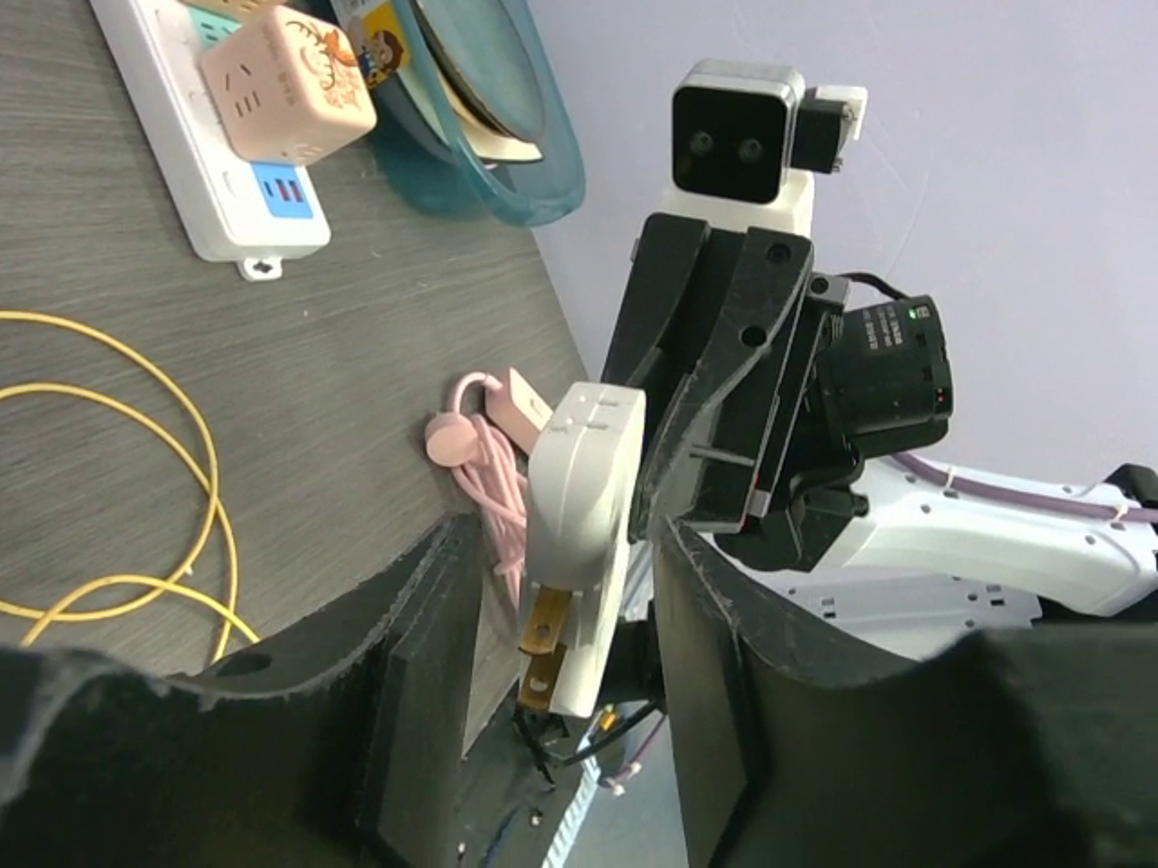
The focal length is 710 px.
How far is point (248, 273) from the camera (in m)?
0.388
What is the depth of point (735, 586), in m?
0.097
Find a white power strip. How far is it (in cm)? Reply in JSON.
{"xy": [250, 216], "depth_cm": 36.7}
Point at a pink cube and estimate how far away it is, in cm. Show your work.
Pixel: (283, 80)
Endpoints: (220, 116), (354, 56)
Span in pixels = sqrt((354 - 220)**2 + (116 - 56)**2) = 147 px
Real span ~ 7.7 cm
Distance from the camera = focal length * real span / span in pixels = 710 * 7.7 / 147 = 37.2 cm
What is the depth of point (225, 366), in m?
0.365
